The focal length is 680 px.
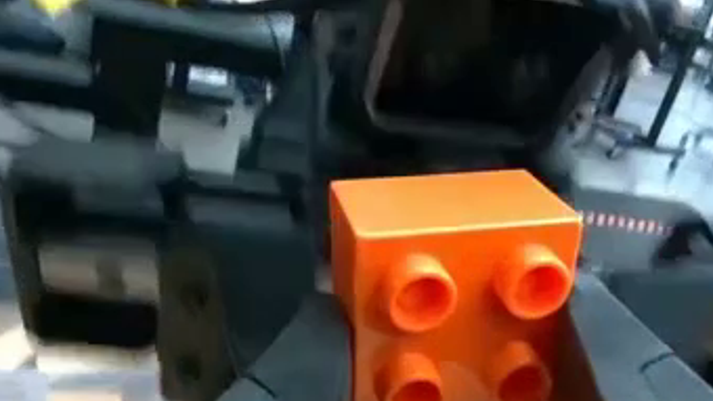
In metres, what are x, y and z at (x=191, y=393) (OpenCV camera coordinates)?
(-0.037, 0.044, 0.151)

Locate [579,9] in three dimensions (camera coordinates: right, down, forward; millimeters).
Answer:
(43, -36, 131)

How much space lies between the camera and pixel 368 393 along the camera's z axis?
9.2 centimetres

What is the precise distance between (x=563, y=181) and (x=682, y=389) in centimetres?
10.0

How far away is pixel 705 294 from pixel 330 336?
0.099 m

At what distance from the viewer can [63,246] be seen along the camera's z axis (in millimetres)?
149

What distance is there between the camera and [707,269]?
0.151m

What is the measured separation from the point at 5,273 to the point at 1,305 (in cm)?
2.3

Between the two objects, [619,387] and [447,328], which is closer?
[619,387]

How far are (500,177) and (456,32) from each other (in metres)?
0.043

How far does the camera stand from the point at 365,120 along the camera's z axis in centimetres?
15.3

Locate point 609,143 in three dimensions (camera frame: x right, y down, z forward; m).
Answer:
(1.876, -0.420, 5.098)

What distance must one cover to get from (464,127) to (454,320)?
0.237ft

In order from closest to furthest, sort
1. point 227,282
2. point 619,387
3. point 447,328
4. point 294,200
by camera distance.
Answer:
1. point 619,387
2. point 447,328
3. point 227,282
4. point 294,200

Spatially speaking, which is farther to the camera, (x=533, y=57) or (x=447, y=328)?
(x=533, y=57)

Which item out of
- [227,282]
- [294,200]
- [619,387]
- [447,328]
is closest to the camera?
[619,387]

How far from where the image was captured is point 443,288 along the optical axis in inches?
3.43

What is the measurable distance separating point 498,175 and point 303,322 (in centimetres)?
3.7

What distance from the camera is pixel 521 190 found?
0.318ft

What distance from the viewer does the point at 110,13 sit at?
742 millimetres

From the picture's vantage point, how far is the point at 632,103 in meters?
5.339

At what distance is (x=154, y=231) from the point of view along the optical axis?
0.149m
